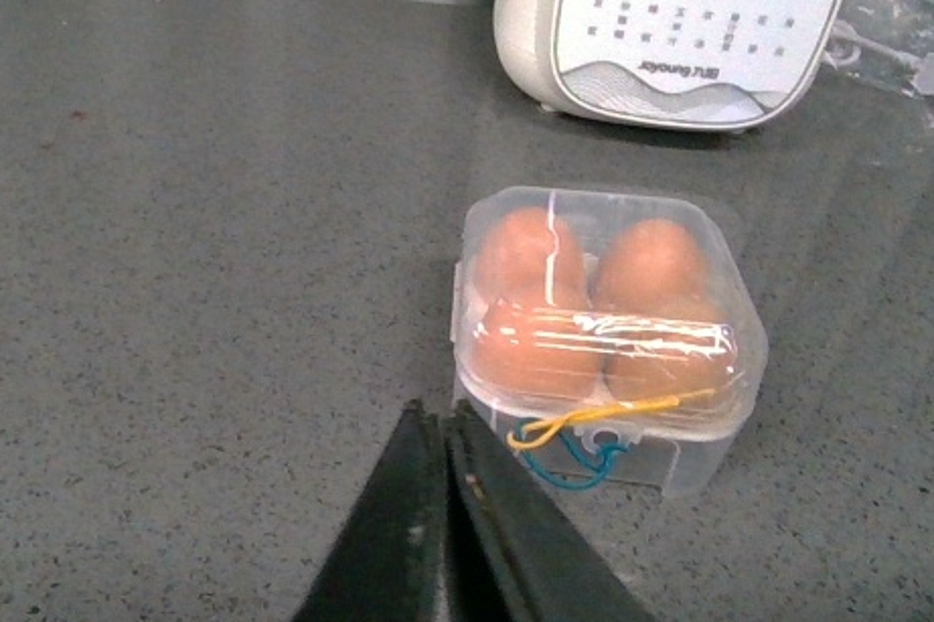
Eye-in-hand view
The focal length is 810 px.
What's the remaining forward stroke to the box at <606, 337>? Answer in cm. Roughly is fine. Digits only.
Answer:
14
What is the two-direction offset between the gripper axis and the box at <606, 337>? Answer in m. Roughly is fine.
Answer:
0.07 right, then 0.08 down
